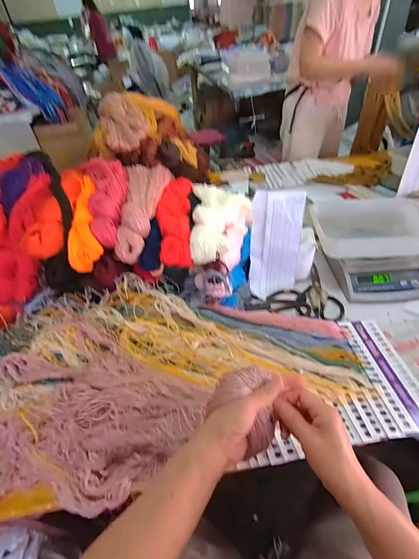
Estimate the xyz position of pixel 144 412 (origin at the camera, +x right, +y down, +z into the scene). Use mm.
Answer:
(-108, 221, 489)

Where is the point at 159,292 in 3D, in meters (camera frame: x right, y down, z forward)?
(-0.109, 0.029, 0.650)

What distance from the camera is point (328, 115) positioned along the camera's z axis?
1349 millimetres

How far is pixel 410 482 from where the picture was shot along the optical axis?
0.97 meters

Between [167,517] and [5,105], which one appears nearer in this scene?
[167,517]

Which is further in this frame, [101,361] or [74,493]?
[101,361]

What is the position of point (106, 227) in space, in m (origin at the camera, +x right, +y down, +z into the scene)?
(-0.213, -0.107, 0.608)

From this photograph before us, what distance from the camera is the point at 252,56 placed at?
1854 millimetres

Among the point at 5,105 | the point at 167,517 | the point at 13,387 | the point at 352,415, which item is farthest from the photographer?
the point at 5,105

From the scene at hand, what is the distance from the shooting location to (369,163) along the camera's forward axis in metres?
1.26

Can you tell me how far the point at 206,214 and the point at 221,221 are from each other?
47 mm

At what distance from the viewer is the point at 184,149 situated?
1076mm

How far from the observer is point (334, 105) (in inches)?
51.86

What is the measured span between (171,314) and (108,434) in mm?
252

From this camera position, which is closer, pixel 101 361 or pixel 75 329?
pixel 101 361

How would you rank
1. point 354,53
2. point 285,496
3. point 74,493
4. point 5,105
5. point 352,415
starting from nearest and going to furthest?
point 74,493
point 352,415
point 285,496
point 354,53
point 5,105

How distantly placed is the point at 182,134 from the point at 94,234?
63.1cm

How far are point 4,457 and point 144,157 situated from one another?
0.84 metres

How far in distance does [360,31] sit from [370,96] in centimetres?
23.9

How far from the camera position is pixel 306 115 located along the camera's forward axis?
133.8 centimetres

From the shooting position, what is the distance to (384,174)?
3.845 ft

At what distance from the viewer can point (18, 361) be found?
578 mm
